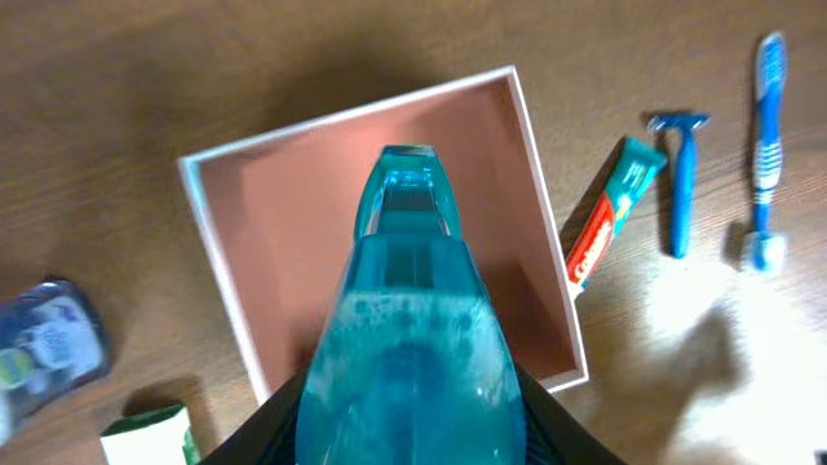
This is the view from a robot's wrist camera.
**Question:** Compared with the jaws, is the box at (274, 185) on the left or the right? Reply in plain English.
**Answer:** Left for the box at (274, 185).

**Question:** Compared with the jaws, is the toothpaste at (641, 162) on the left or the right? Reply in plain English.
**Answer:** Right for the toothpaste at (641, 162).

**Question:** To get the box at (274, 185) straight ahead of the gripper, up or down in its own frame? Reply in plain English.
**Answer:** To aim directly at the box at (274, 185), the end effector must shift, in its own frame, down.

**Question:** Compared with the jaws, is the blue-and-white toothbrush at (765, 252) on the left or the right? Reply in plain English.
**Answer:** Right for the blue-and-white toothbrush at (765, 252).

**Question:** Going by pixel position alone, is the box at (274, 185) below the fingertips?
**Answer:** No.

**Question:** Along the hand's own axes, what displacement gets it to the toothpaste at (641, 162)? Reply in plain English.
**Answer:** Move 0.178 m right, 0.022 m down and 0.251 m forward.

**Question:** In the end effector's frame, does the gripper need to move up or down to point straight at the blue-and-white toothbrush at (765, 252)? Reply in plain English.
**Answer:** The gripper should go down.

